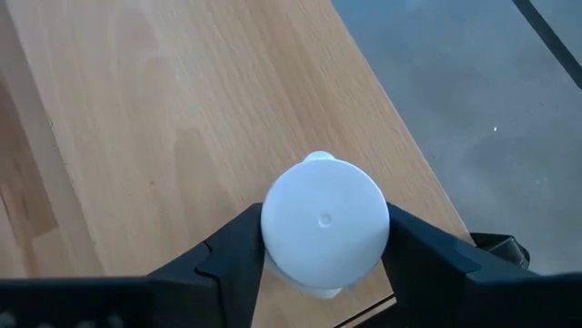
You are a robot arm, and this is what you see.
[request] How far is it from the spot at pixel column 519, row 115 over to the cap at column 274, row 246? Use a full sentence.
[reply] Going straight from the spot at pixel column 519, row 115 to the cap at column 274, row 246 covers 60.1 inches.
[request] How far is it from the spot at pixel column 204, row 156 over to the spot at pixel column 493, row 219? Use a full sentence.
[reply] Going straight from the spot at pixel column 204, row 156 to the spot at pixel column 493, row 219 covers 51.6 inches.
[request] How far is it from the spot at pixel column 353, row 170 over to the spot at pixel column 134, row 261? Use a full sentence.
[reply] Going straight from the spot at pixel column 353, row 170 to the spot at pixel column 134, row 261 covers 5.6 inches.
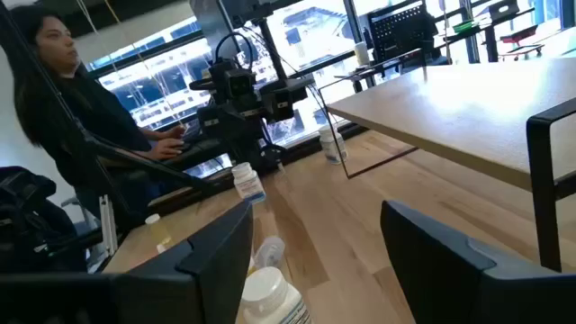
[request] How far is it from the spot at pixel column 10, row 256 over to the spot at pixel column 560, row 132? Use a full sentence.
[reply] Going straight from the spot at pixel column 10, row 256 to the spot at pixel column 560, row 132 covers 40.4 inches.
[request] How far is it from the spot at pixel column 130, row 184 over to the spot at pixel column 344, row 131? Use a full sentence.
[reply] Going straight from the spot at pixel column 130, row 184 to the spot at pixel column 344, row 131 covers 23.8 inches.
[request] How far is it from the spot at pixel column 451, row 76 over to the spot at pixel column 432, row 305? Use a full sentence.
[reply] Going straight from the spot at pixel column 451, row 76 to the spot at pixel column 432, row 305 covers 16.1 inches.
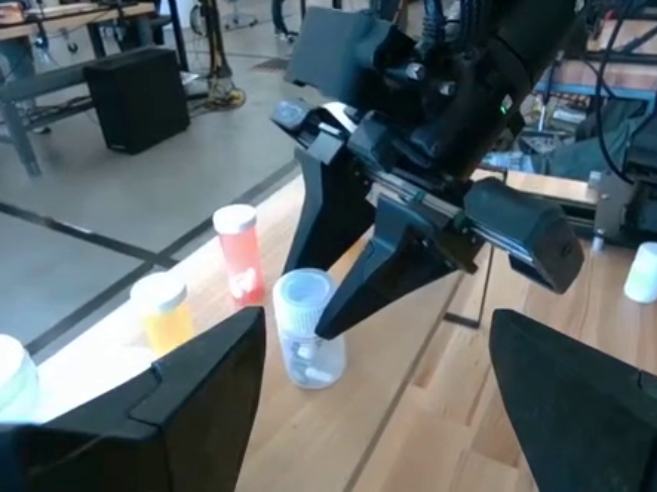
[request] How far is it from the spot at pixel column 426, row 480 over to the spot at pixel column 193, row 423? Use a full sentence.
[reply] Going straight from the spot at pixel column 426, row 480 to the spot at pixel column 193, row 423 covers 13.9 inches.
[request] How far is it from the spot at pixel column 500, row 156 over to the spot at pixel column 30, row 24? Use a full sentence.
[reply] Going straight from the spot at pixel column 500, row 156 to the spot at pixel column 30, row 24 covers 103.2 inches.
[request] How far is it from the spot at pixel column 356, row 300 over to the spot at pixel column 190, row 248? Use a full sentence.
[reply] Going straight from the spot at pixel column 356, row 300 to the spot at pixel column 190, row 248 covers 84.5 inches.
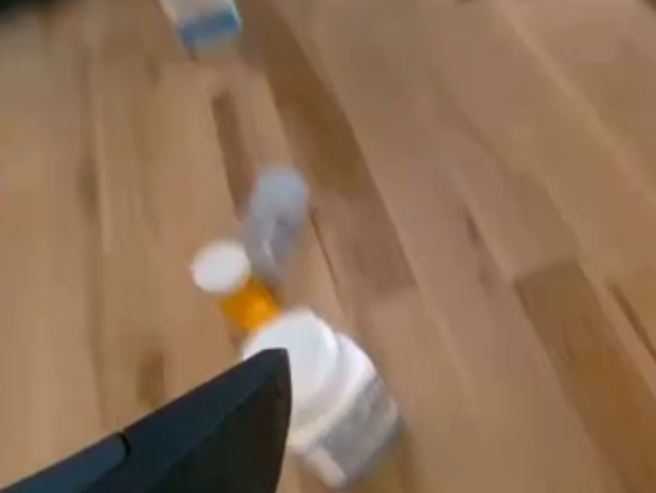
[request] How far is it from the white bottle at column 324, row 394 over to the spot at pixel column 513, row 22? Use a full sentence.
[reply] Going straight from the white bottle at column 324, row 394 to the spot at pixel column 513, row 22 covers 12.9 inches.
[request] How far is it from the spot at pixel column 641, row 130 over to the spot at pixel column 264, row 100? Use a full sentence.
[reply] Going straight from the spot at pixel column 641, row 130 to the spot at pixel column 264, row 100 covers 10.2 inches.
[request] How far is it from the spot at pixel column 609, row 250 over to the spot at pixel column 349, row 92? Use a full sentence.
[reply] Going straight from the spot at pixel column 609, row 250 to the spot at pixel column 349, row 92 covers 8.5 inches.
